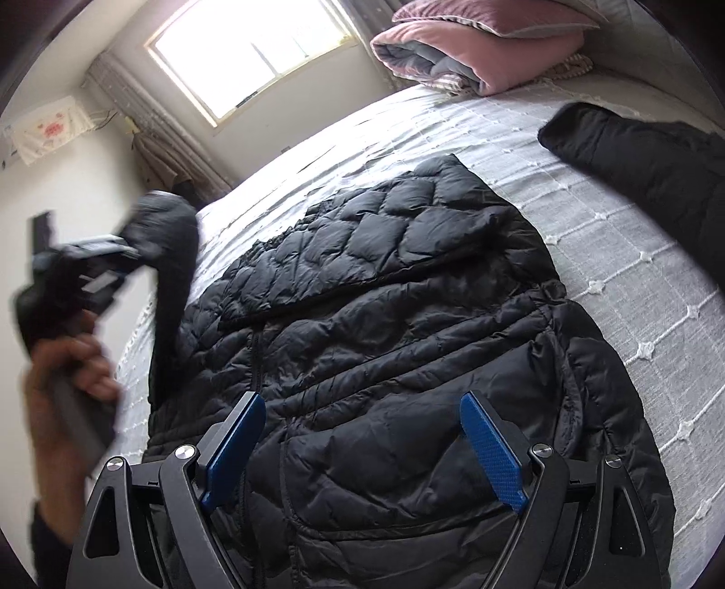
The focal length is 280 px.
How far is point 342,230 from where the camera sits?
0.321 m

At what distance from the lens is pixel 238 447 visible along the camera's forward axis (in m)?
0.084

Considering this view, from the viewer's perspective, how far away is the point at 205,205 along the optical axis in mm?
1891

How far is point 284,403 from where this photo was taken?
0.748 ft

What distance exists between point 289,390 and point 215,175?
2.287 m

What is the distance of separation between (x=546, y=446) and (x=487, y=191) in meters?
0.237

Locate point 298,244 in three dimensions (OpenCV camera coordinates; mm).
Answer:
(-87, -97, 359)

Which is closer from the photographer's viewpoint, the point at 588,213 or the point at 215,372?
the point at 588,213

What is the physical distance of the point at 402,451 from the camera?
14.1 centimetres

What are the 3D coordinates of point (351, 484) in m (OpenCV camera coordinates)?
(-0.007, 0.100, 0.146)

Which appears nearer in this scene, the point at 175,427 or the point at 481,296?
the point at 481,296

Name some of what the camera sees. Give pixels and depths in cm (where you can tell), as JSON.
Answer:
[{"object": "black quilted puffer jacket", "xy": [408, 317], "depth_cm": 21.8}, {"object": "raised sleeve", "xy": [170, 253]}, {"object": "window", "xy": [253, 54]}, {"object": "grey bedspread", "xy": [635, 281]}]

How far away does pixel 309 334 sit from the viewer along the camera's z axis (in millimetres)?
256

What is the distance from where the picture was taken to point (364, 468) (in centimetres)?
14.7

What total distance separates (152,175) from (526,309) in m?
2.367

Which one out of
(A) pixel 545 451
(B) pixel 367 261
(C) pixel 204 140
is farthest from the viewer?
(C) pixel 204 140

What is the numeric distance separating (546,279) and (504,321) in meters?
0.050

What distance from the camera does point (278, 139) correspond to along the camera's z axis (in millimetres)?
1862
